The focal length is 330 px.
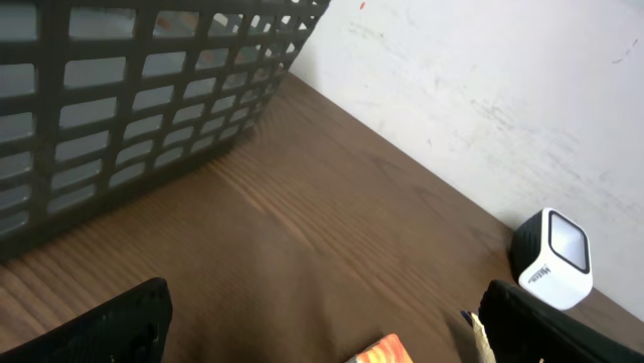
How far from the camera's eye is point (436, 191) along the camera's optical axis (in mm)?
556

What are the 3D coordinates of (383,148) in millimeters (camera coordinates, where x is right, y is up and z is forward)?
(104, 58, 575)

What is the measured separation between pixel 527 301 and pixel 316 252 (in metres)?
0.254

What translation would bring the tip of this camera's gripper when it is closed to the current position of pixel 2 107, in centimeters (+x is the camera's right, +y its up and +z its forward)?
(-11.6, 6.1, 2.2)

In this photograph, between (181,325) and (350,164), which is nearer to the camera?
(181,325)

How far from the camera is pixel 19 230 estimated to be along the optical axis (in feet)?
0.572

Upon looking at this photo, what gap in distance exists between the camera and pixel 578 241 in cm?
47.5

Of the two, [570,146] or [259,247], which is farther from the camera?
[570,146]

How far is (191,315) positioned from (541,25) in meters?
0.567

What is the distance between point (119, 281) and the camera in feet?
0.710

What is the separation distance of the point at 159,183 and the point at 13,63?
17.7cm

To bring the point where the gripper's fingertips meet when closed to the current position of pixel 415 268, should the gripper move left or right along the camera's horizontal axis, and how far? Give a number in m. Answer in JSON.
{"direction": "right", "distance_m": 0.106}

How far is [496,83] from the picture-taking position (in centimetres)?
51.4

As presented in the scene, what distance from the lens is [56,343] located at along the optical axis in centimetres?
6.0

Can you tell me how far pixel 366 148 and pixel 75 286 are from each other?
42.7 centimetres

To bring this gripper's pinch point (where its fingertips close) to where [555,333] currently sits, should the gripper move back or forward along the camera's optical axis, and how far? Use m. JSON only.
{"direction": "back", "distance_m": 0.028}

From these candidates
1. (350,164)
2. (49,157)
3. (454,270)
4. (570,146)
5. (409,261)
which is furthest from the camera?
(570,146)

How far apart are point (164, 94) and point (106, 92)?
0.134ft

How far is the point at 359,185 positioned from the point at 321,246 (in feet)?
0.470

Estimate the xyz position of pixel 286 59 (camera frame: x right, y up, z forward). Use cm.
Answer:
(-3.5, 11.3, 30.2)

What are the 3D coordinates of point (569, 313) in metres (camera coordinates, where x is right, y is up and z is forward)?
(0.360, -0.193, 0.476)

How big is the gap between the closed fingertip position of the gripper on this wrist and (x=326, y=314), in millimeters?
198

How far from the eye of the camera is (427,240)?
1.420ft

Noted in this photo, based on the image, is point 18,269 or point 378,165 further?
point 378,165

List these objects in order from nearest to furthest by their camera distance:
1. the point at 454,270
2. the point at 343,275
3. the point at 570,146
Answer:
the point at 343,275
the point at 454,270
the point at 570,146

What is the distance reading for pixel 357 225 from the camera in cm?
38.5

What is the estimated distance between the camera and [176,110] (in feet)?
0.677
